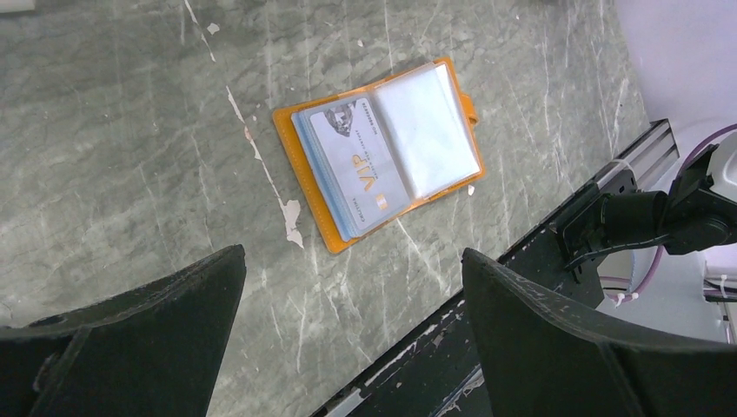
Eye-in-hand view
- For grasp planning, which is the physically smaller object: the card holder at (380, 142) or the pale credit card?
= pale credit card
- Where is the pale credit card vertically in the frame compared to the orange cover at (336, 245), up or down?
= up
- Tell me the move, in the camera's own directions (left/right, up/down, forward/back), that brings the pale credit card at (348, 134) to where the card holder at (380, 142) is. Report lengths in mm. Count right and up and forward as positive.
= [23, -3, 16]
